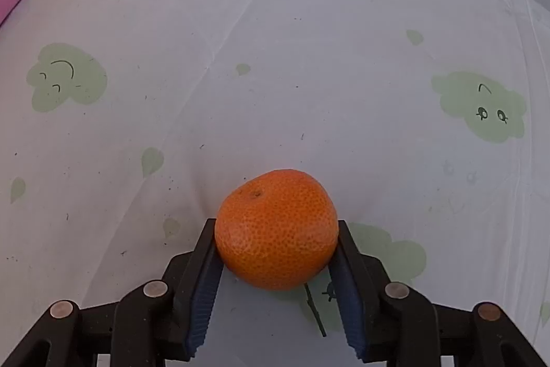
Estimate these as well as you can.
Question: How far is the tangerine near 277,228 from me, looking through this camera? Measure in inches.
Answer: 3.6 inches

Question: How wide do my fingers need to spread to hold the tangerine near 277,228? Measure in inches.
Answer: 1.6 inches

